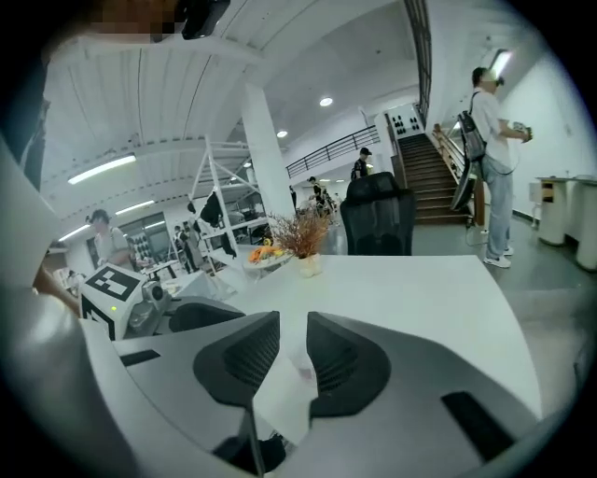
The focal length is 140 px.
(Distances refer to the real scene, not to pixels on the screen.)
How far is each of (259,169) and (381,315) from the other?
1538mm

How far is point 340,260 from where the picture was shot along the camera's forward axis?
0.591 meters

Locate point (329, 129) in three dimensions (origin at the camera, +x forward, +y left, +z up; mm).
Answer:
(5399, -1575, 5280)

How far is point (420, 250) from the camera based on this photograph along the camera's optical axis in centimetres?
143.2

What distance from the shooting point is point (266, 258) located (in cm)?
112.0

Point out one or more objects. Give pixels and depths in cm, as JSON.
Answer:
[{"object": "black chair", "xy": [378, 219], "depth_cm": 83.8}]

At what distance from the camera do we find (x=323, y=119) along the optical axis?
5271 mm

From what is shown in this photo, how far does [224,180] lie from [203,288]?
1714mm

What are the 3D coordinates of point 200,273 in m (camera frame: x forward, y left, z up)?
(1.341, 1.033, -0.321)

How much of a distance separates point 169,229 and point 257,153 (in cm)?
471.3

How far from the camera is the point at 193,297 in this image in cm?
18.3

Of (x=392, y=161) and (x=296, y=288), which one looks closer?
(x=296, y=288)

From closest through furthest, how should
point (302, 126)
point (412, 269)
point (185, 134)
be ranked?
point (412, 269), point (185, 134), point (302, 126)

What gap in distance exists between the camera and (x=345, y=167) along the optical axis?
5.834 meters

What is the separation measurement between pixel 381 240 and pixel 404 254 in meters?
0.171

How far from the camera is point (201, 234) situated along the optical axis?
2583 millimetres

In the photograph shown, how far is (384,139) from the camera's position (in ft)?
6.878

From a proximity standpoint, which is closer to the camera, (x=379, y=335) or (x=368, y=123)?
(x=379, y=335)
